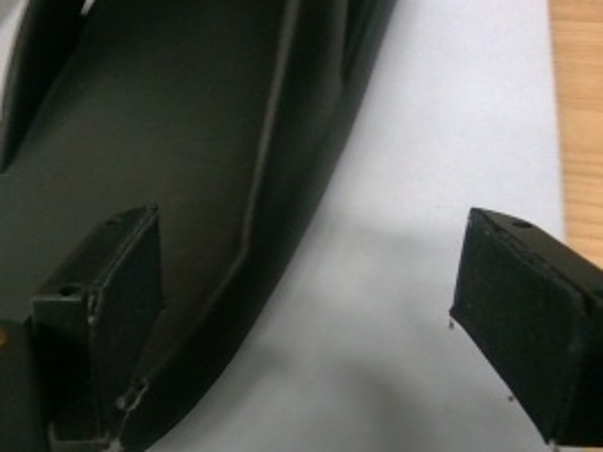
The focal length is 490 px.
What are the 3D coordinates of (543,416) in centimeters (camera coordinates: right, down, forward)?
(3.7, 2.9, 7.9)

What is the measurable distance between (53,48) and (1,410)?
136mm

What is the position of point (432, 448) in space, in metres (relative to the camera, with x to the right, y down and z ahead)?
(0.032, 0.055, 0.125)

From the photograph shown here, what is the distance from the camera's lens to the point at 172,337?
0.113m

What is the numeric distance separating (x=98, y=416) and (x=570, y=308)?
0.226ft

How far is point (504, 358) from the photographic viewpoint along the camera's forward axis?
89 mm

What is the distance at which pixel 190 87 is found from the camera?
0.159 m

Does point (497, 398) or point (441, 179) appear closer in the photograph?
point (497, 398)

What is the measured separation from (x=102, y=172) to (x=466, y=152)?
0.119m

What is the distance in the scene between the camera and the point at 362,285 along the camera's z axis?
0.479 feet

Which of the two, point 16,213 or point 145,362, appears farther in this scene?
point 16,213

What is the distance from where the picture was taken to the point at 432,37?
0.654 feet

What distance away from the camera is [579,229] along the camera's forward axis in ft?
0.570

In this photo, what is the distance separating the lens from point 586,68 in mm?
211

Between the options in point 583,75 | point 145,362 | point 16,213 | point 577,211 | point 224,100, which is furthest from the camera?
point 583,75

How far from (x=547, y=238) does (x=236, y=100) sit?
0.337 feet

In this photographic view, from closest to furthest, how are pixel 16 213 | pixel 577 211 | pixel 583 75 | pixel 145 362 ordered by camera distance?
pixel 145 362
pixel 16 213
pixel 577 211
pixel 583 75

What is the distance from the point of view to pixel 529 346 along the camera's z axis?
8.2 centimetres

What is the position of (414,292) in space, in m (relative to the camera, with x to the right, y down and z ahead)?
(0.032, 0.019, 0.145)

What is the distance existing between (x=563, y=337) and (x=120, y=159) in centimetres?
12.1

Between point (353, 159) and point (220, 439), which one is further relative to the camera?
point (353, 159)

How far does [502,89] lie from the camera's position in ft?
0.607

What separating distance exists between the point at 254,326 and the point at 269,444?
3.1 cm
